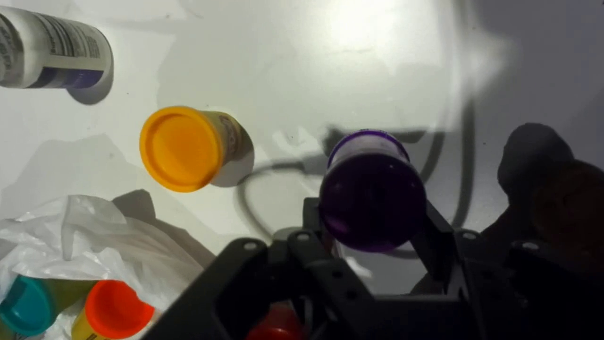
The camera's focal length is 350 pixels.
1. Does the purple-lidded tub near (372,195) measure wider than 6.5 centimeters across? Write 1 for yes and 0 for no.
0
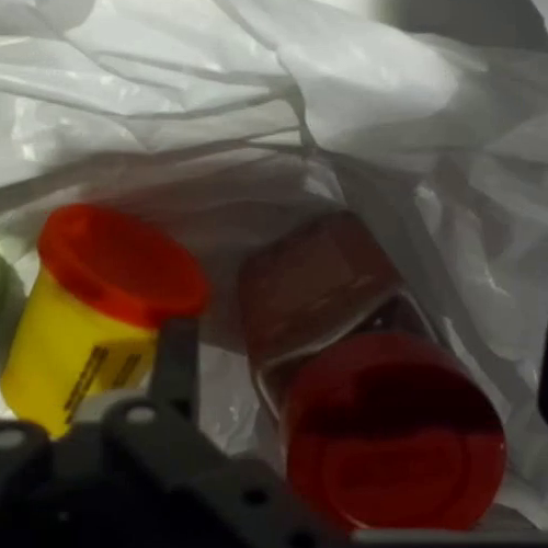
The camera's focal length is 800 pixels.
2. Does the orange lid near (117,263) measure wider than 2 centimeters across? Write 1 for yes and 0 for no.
1
